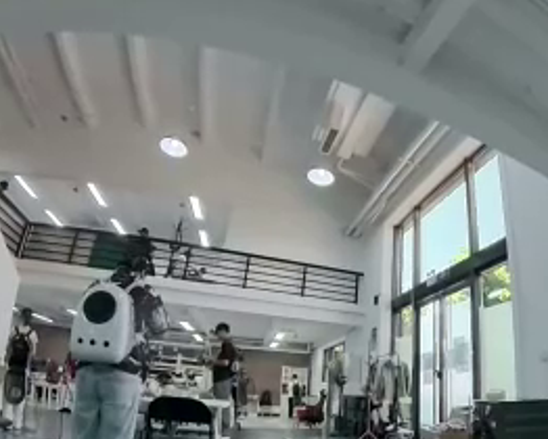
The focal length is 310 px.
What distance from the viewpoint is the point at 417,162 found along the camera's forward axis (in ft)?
16.854

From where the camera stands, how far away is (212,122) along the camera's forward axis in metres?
6.850

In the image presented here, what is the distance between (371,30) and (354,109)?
3.783 m

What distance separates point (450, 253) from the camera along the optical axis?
431.9cm

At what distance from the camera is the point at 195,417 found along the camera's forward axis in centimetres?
192.5

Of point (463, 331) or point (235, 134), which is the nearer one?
point (463, 331)

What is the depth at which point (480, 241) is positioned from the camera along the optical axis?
3703mm

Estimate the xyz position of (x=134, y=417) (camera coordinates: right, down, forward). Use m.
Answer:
(-0.898, 1.049, 1.705)

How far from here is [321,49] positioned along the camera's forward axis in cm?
145.4

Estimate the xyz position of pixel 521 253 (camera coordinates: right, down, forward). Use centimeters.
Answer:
(237.7, 20.6, 248.1)

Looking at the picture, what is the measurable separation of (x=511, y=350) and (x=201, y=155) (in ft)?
22.597

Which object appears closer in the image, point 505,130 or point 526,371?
point 505,130

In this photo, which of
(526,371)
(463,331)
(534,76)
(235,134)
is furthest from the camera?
(235,134)

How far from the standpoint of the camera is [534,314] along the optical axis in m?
2.076

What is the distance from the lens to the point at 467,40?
141.0 centimetres

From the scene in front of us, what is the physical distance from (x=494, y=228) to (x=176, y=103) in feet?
20.061

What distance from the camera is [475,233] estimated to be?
12.511 feet

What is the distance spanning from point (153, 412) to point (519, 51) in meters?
3.031

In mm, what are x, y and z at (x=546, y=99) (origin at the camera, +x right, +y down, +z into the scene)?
(1490, -861, 1461)

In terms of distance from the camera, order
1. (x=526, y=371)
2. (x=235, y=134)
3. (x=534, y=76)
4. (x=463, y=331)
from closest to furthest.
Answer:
(x=534, y=76)
(x=526, y=371)
(x=463, y=331)
(x=235, y=134)

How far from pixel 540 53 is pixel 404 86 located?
2.558 ft

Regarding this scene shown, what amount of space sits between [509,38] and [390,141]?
434.5 cm

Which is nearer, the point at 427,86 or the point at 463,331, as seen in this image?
the point at 427,86
